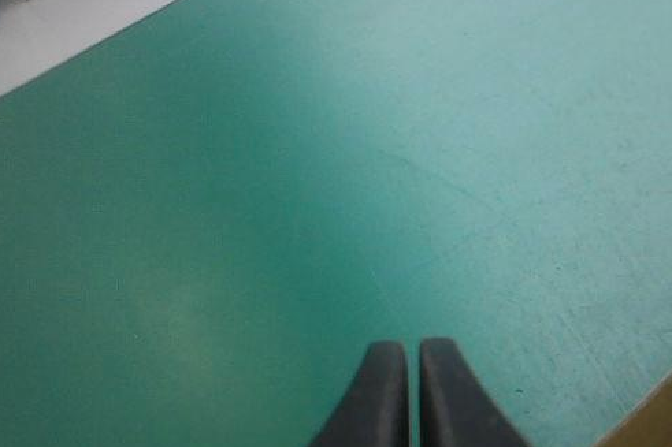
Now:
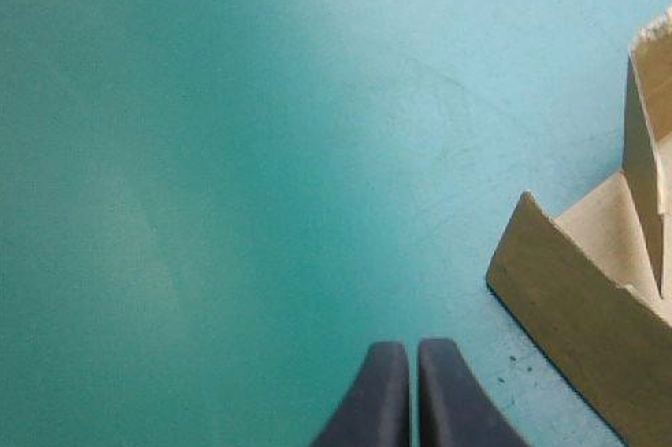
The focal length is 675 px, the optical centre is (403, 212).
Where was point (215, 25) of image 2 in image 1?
[181, 131]
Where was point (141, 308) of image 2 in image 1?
[126, 415]
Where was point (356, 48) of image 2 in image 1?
[312, 138]
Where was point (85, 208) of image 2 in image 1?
[70, 322]
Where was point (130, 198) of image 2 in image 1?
[111, 308]
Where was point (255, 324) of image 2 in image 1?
[233, 421]
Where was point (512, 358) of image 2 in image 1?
hidden
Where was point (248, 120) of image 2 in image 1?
[216, 219]
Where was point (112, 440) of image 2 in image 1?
out of view
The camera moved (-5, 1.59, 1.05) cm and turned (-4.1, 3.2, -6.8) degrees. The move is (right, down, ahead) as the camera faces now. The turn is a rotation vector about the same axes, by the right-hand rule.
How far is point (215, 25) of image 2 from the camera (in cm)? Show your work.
Same point in image 1: (181, 131)
Lens distortion: small
Corrected for the turn = (181, 131) rotated by (4.1, -3.2, 6.8) degrees = (150, 50)
Parallax in x = 150 - 215 = -65 px
Pixels from centre = 150 - 403 = -253 px
Depth = (focal length * move right - pixels from centre * move ahead) / parallax = (675 * (-5) - (-253) * 1.05) / (-65) = (-3375 - (-265.65)) / (-65) = -3109.35 / (-65) = 47.8 cm
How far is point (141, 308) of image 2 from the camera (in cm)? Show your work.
Same point in image 1: (126, 415)
Lens distortion: small
Corrected for the turn = (126, 415) rotated by (4.1, -3.2, 6.8) degrees = (66, 331)
Parallax in x = 66 - 141 = -75 px
Pixels from centre = 66 - 403 = -337 px
Depth = (focal length * move right - pixels from centre * move ahead) / parallax = (675 * (-5) - (-337) * 1.05) / (-75) = (-3375 - (-353.85)) / (-75) = -3021.15 / (-75) = 40.3 cm
